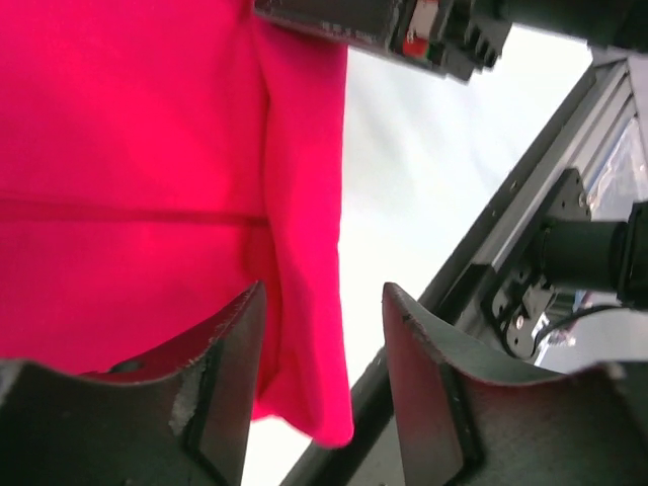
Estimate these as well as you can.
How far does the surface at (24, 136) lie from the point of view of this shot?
5.6 inches
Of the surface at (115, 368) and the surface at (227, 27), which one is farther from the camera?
the surface at (227, 27)
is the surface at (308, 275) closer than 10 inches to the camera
yes
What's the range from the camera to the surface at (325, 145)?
7.9 inches
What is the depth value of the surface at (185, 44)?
6.9 inches
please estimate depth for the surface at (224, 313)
4.4 inches
